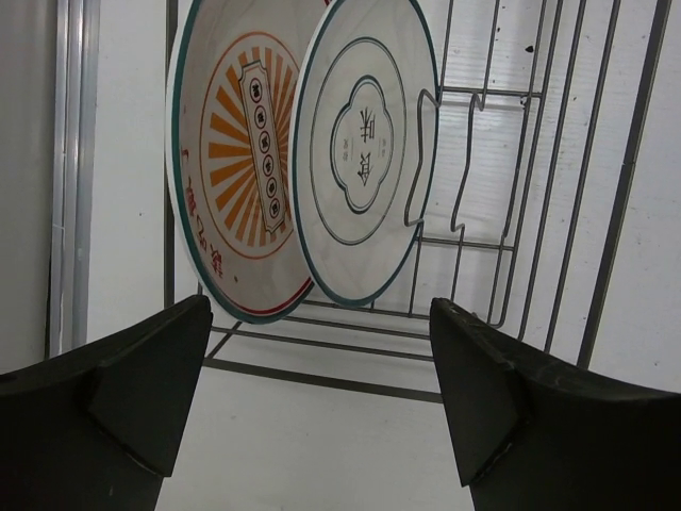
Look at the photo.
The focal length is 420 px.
Operator question: is the laid plate at (369, 64) to the gripper's left in this view? Return a boolean.
False
Along the direction of approach, how far does the rack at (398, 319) lie ahead of the tips?
About 103 mm
Left or right of the claw is the rack?
Right
What's the approach-axis offset to the laid plate at (369, 64) from the fingertips?
About 145 mm
